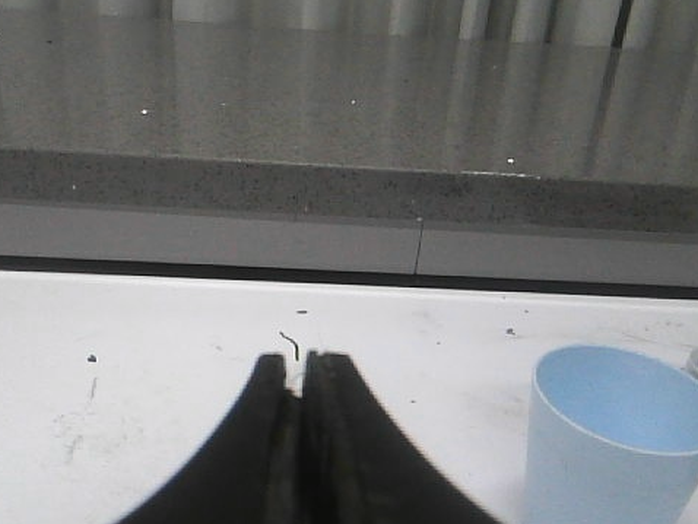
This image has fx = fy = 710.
Which object lies further away from the lens, the point at (186, 199) or the cup @ (614, 460)?
=> The point at (186, 199) lies farther out.
From this vantage point, how far off is the point at (145, 0)? (in meters)
=> It's 1.09 m away.
Compute the depth of the point at (121, 473) in camera coordinates. (in meters)
=> 0.35 m from the camera.
